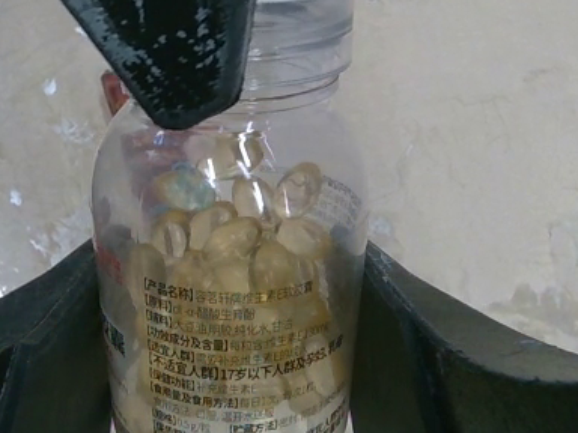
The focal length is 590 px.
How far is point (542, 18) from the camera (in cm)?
43.3
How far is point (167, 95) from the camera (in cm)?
7.7
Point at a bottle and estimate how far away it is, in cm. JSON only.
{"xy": [231, 220], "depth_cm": 10.0}
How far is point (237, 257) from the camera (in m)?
0.100
